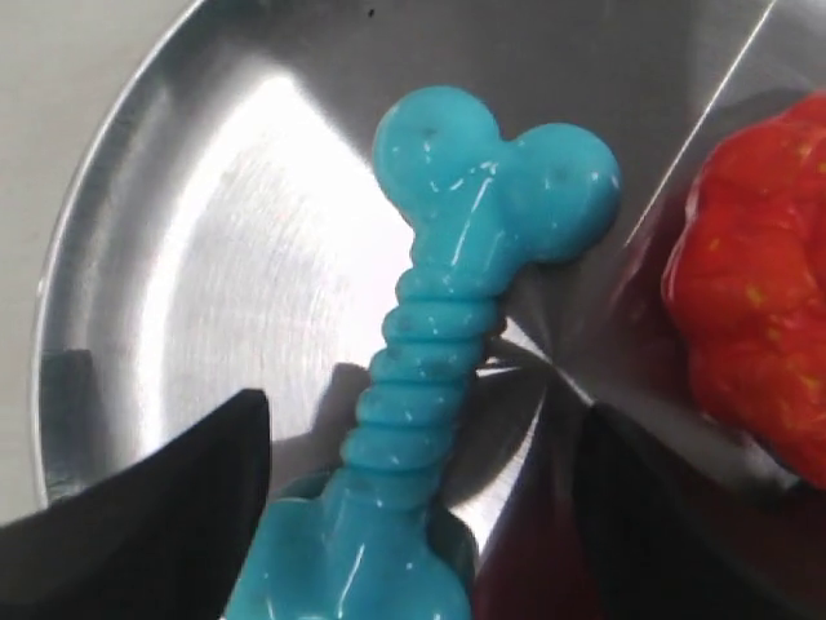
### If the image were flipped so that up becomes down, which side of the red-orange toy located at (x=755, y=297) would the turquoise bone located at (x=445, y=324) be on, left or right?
left

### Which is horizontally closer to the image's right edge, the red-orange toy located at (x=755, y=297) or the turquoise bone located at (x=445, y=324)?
the red-orange toy

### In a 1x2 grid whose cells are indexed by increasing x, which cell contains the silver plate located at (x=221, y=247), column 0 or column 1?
column 0

